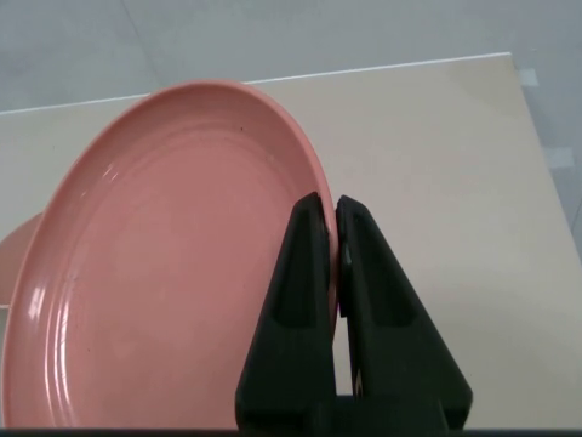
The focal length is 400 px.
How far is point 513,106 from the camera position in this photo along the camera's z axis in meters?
0.48

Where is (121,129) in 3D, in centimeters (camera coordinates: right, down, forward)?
(-8.1, -4.3, 19.3)

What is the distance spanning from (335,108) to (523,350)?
41.2 cm

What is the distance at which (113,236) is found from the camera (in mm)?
196

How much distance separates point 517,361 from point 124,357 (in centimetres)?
25.4

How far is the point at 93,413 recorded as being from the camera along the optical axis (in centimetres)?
16.6

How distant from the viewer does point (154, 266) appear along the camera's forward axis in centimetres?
17.9

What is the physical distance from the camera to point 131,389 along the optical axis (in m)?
0.16

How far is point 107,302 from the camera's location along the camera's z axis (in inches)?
7.32

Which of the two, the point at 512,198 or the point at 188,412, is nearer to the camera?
the point at 188,412

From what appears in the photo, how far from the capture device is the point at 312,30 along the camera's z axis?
644mm

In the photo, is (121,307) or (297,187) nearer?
(297,187)

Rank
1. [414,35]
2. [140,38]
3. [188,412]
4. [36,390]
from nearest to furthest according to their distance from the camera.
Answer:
[188,412]
[36,390]
[414,35]
[140,38]

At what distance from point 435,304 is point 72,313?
25.7cm

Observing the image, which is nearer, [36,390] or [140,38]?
[36,390]

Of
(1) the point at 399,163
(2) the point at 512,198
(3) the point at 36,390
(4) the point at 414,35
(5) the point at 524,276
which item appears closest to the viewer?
(3) the point at 36,390

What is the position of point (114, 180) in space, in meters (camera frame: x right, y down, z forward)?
(-0.089, -0.019, 0.202)

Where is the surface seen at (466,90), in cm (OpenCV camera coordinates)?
(24.0, -17.5, 53.5)

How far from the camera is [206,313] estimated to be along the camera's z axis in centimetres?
15.7

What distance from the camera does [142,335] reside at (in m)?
0.17

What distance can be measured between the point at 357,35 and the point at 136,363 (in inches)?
23.86

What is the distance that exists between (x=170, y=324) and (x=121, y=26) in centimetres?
74.0

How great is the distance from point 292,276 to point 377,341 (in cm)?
2.5
